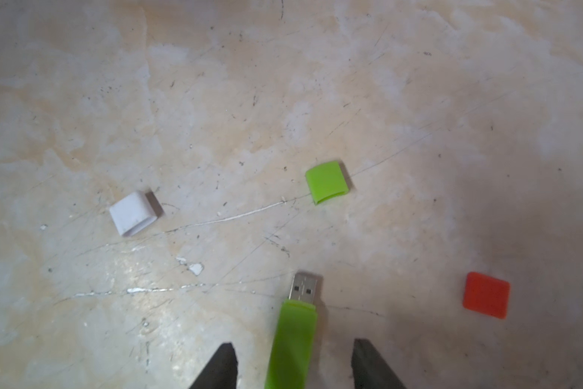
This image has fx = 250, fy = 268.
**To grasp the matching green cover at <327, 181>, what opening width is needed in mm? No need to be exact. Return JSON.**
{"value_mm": 19}

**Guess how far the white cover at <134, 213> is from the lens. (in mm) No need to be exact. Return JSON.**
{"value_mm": 131}

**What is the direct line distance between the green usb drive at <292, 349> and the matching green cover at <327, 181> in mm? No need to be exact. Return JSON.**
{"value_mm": 79}

